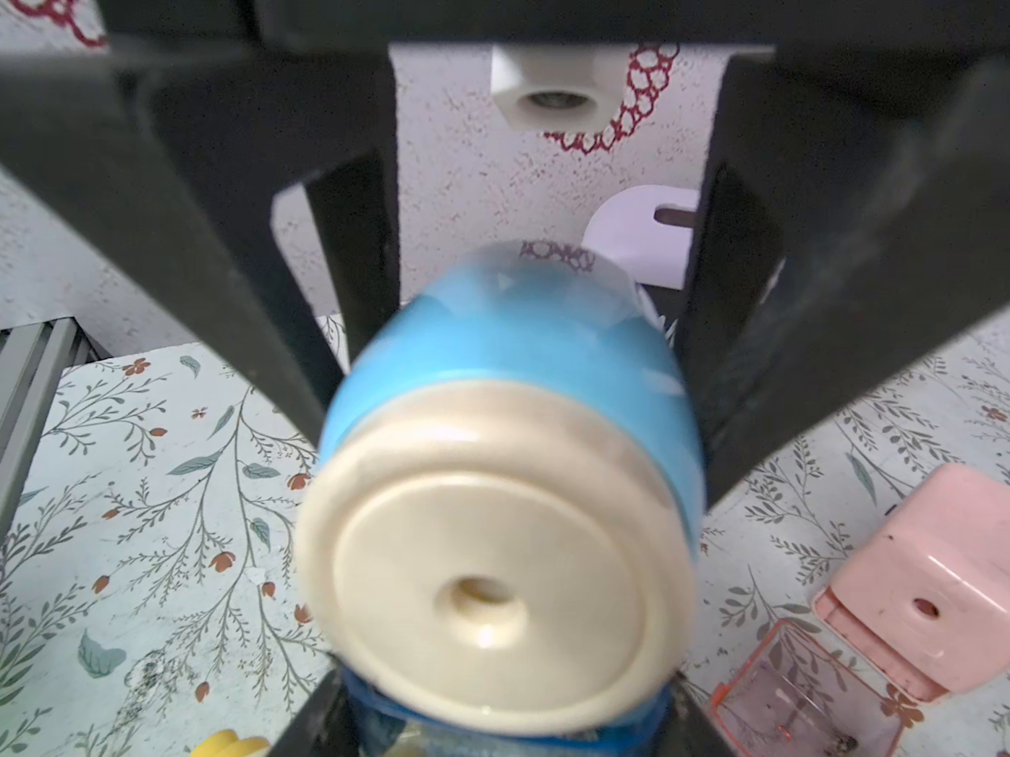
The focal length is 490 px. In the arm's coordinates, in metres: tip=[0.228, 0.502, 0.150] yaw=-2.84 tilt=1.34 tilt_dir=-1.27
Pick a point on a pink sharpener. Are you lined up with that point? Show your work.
Pink sharpener: pixel (948, 598)
Spot straight below the gripper: (503, 702)
Error right in the image ≈ 0.160 m
Error up in the image ≈ 0.058 m
Image right, in the arm's axes = (cos(yaw), sin(yaw)) = (cos(-2.84), sin(-2.84)) = (-0.955, -0.297)
Image up, in the arm's axes = (-sin(yaw), cos(yaw)) = (0.297, -0.955)
Move = error right × image right + error up × image up = 0.160 × (-0.955, -0.297) + 0.058 × (0.297, -0.955) = (-0.136, -0.103) m
New position = tip + move = (0.228, 0.502) + (-0.136, -0.103) = (0.092, 0.399) m
Length of the move = √((-0.136)² + (-0.103)²) = 0.171 m
Lined up (within 0.02 m)? 0.171 ≥ 0.02, so no
